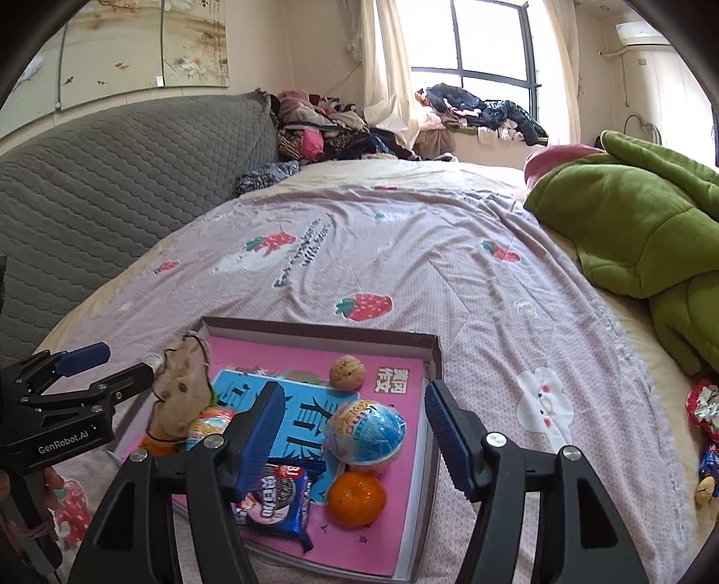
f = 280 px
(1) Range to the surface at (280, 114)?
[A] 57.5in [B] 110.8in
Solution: [A] 57.5in
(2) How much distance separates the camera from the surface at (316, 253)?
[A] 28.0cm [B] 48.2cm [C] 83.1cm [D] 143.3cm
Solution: [B] 48.2cm
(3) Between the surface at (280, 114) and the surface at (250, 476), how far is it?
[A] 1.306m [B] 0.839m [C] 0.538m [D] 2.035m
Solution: [D] 2.035m
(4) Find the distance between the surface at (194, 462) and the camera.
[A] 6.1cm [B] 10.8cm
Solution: [A] 6.1cm
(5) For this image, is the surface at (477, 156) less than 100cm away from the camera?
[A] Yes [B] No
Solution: [B] No
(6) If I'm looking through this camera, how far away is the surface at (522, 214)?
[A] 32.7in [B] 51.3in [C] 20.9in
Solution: [C] 20.9in
